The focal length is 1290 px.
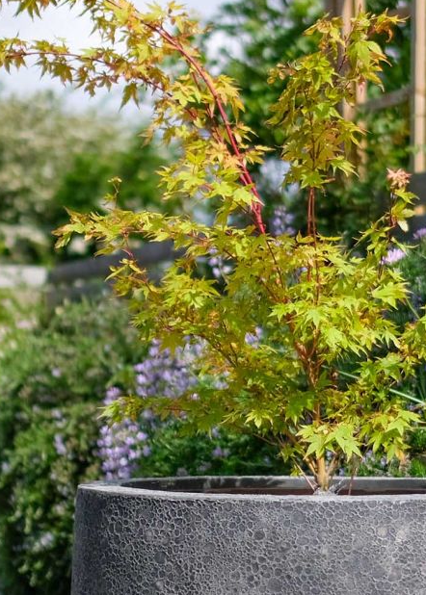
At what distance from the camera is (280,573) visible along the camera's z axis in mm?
1972

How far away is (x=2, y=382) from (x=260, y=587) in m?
3.56

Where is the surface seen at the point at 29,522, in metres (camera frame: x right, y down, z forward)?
(-0.64, 0.79, 4.52)

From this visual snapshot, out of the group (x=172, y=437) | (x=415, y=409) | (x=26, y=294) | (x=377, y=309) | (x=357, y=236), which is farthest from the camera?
(x=26, y=294)

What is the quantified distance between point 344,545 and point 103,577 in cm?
43

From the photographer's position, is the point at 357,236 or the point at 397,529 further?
the point at 357,236

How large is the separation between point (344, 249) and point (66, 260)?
1293 centimetres

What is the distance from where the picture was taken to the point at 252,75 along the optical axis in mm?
8501

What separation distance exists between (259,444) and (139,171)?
1260cm

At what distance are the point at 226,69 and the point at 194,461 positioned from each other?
195 inches

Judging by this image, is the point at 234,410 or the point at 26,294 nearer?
the point at 234,410

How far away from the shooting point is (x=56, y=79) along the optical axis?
8.53 ft

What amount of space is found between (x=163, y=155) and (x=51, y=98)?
5.55 ft

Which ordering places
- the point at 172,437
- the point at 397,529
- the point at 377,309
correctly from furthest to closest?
the point at 172,437, the point at 377,309, the point at 397,529

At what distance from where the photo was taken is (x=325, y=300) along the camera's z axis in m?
2.29

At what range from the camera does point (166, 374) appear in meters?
4.46

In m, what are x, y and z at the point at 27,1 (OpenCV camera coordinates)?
(-0.35, -0.55, 2.46)

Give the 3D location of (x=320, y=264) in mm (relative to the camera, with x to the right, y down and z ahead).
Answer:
(192, -59, 2319)

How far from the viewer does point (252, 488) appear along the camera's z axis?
8.44 feet

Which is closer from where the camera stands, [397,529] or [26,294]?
[397,529]

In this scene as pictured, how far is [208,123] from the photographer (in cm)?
262

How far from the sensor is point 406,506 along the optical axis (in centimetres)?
200

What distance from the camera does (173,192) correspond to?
2.38m
